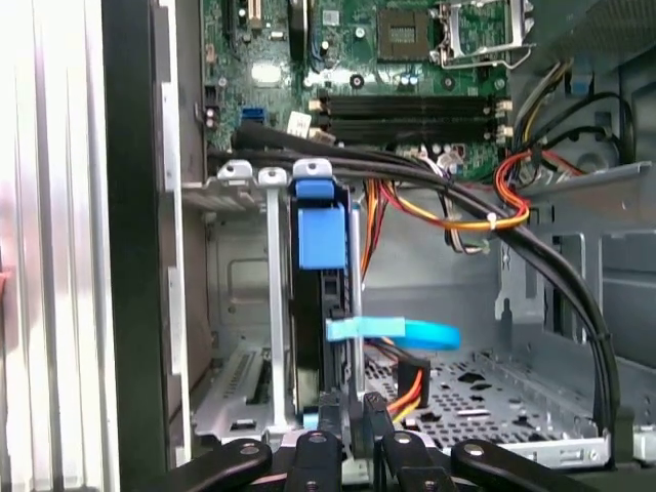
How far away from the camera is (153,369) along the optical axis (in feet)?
0.527

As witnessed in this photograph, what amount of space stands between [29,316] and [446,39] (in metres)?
0.403

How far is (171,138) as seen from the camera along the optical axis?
166 millimetres

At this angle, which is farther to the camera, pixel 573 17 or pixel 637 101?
pixel 637 101

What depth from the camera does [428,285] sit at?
0.347m

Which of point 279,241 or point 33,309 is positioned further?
point 33,309

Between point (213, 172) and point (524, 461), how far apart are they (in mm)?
269

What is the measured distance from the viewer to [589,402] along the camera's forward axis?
0.246 metres

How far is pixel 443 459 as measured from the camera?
0.362 ft

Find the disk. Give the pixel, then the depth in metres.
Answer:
[324, 308], 0.187 metres

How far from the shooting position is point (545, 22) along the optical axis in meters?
0.290

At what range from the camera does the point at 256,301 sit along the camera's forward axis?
0.332 m

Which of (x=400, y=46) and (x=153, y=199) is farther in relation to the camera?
(x=400, y=46)

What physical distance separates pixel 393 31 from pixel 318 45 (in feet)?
0.202

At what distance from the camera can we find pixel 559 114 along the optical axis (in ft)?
1.041

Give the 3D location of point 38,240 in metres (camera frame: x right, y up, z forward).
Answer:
(-0.234, 0.008, 0.324)

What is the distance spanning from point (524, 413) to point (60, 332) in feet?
1.136

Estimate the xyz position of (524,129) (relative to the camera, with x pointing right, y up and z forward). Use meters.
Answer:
(0.158, 0.097, 0.324)
